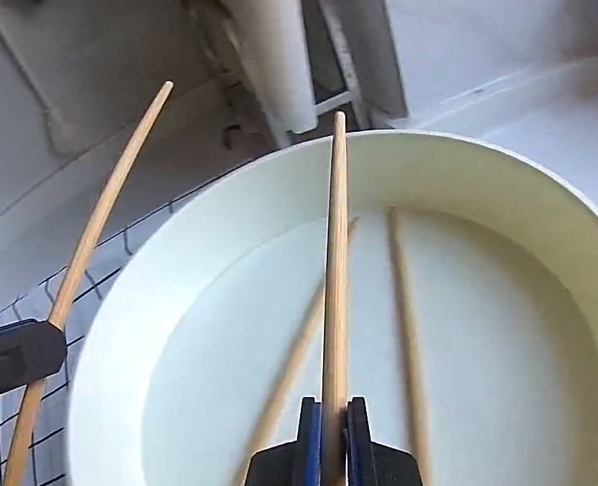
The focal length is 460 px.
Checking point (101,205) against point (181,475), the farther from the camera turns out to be point (181,475).
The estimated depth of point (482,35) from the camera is 32.2 centimetres.
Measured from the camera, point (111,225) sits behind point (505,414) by 26.7 centimetres.
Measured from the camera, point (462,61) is 33.2 centimetres away.
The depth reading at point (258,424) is 23.0 centimetres.
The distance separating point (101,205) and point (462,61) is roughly 29.3 centimetres.
